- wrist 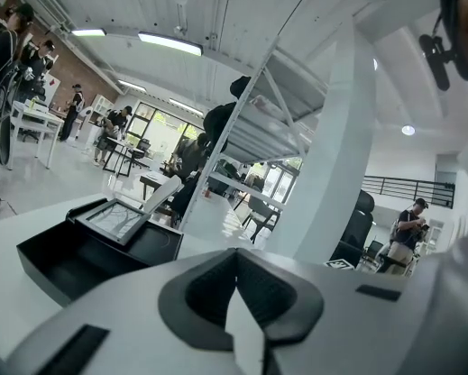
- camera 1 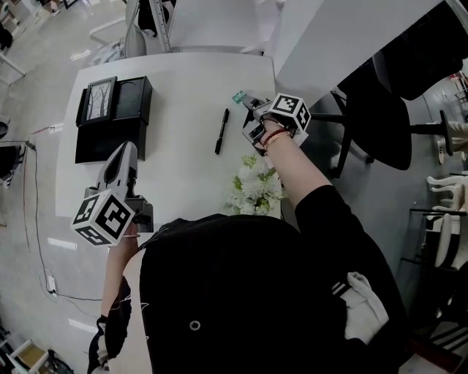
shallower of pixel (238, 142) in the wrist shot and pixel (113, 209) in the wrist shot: pixel (113, 209) in the wrist shot
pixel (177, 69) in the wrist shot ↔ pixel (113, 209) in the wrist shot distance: 3.72 meters
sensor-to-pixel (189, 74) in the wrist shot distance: 2.53 meters
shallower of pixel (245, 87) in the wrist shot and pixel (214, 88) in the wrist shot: pixel (245, 87) in the wrist shot
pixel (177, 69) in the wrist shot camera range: 2.44 meters
